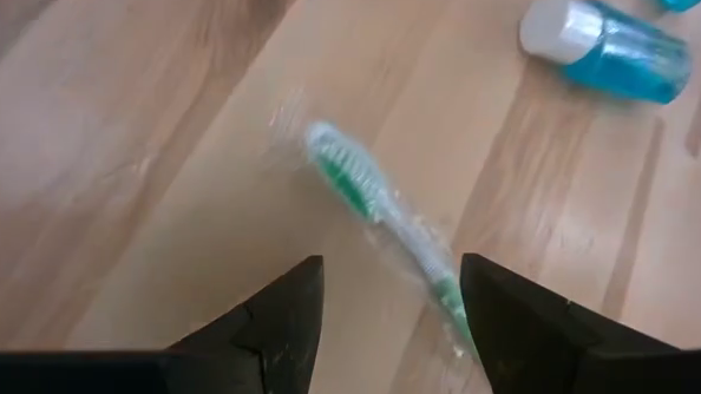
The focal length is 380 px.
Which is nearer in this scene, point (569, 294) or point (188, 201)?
point (188, 201)

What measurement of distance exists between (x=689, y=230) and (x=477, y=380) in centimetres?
16.5

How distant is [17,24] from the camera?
0.290 feet

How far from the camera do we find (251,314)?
0.07 meters

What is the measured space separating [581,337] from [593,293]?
5.15 inches

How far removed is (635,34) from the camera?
15.5 cm

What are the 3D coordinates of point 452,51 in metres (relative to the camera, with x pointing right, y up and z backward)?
(0.038, 0.054, -0.141)

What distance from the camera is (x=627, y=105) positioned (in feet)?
0.61

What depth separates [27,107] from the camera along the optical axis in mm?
88

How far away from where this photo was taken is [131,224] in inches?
3.75

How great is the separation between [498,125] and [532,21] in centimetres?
4.4

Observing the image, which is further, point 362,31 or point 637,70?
point 637,70

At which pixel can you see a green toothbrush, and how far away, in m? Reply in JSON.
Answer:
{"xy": [413, 244], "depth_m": 0.129}

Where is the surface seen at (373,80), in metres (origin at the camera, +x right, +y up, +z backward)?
(0.008, 0.038, -0.126)

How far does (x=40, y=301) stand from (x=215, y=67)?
7.0 cm

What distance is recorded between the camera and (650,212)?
18.9 cm

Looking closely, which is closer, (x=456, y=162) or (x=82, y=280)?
(x=82, y=280)

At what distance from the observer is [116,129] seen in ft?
0.31
